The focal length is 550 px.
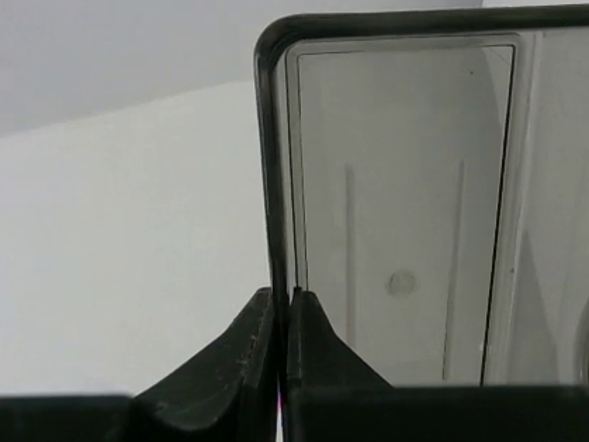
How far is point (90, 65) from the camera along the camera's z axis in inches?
28.60

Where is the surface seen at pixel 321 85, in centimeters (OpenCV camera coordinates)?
(0.7, -3.6, 14.6)

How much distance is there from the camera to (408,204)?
0.166 metres

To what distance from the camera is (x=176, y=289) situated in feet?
2.447

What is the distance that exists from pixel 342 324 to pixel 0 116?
2.525 feet

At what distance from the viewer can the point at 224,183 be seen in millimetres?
762

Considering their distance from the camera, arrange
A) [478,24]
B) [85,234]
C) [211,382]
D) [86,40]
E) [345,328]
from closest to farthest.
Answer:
[211,382]
[478,24]
[345,328]
[86,40]
[85,234]

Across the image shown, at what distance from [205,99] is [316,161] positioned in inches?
26.64

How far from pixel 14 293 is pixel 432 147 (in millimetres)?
788

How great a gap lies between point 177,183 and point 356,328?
2.075ft

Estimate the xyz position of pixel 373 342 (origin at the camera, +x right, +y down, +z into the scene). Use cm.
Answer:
(2.7, 4.1, 18.4)

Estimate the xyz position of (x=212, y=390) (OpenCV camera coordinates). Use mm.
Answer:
(-11, 24, 78)

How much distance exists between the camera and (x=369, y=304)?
7.03 inches

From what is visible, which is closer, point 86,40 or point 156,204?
point 86,40

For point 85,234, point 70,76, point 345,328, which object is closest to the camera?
point 345,328

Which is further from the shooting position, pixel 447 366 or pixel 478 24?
pixel 447 366

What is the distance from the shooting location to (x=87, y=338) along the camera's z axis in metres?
0.762

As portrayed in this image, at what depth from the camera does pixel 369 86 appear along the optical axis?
14.8 centimetres

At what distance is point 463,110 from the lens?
152mm

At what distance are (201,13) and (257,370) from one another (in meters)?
0.639

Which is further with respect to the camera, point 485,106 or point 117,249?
point 117,249

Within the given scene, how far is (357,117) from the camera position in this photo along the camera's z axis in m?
0.153

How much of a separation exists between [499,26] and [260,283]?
60.4 cm
